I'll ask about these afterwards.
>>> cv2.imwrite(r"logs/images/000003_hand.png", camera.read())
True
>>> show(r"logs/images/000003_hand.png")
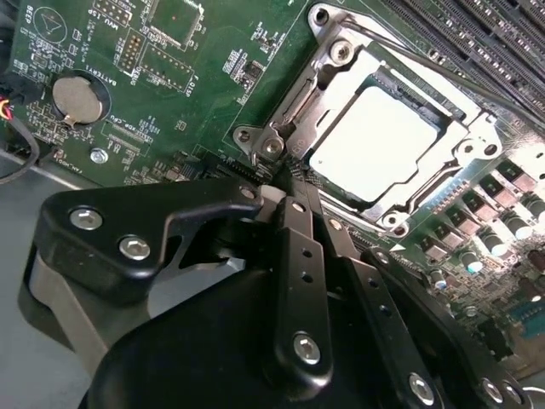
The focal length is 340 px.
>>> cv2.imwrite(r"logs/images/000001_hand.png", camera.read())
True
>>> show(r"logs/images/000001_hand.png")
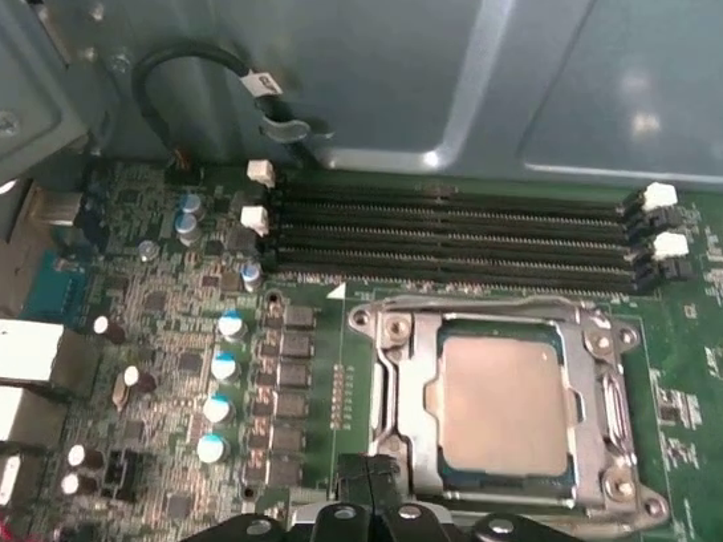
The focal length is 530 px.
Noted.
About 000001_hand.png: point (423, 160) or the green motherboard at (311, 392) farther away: point (423, 160)
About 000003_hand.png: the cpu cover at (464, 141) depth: 140 mm
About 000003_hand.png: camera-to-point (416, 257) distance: 186 mm
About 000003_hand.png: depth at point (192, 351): 61 mm
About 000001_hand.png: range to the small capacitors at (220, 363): 171 mm
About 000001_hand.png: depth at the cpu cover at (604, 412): 173 mm
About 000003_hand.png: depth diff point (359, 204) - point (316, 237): 41 mm
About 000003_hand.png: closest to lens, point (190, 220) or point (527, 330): point (190, 220)
